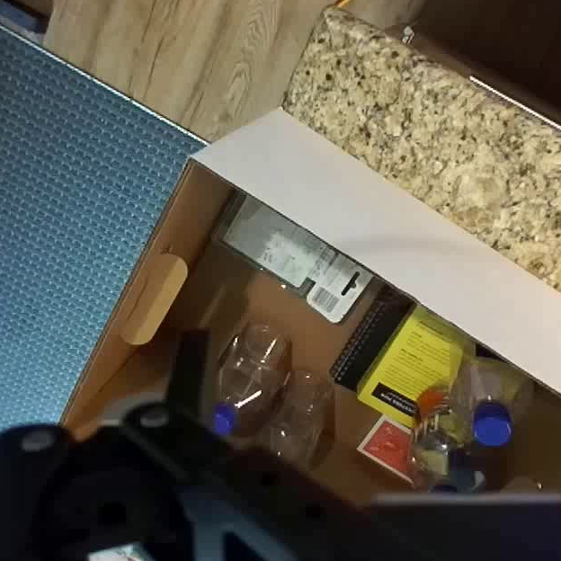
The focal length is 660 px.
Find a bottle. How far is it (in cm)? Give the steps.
Location: (291, 433)
Edge pixels: (281, 406), (323, 428)
Size in pixels = √((323 − 281)² + (428 − 406)²) = 47 px
Real size ≈ 5.3 cm
Distance = focal length × real size / size in pixels = 660 × 5.3 / 47 = 74.4 cm
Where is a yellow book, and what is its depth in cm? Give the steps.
Location: (427, 348)
Edge pixels: (384, 346), (438, 386)
Size in pixels = √((438 − 384)² + (386 − 346)²) = 67 px
Real size ≈ 7.2 cm
Distance = focal length × real size / size in pixels = 660 × 7.2 / 67 = 70.9 cm
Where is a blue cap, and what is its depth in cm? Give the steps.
Location: (491, 415)
Edge pixels: (492, 401), (492, 446)
Size in pixels = 446 − 401 = 45 px
Real size ≈ 3.6 cm
Distance = focal length × real size / size in pixels = 660 × 3.6 / 45 = 52.8 cm
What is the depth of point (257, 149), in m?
0.547
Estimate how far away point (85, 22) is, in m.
1.612
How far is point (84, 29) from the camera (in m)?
1.622
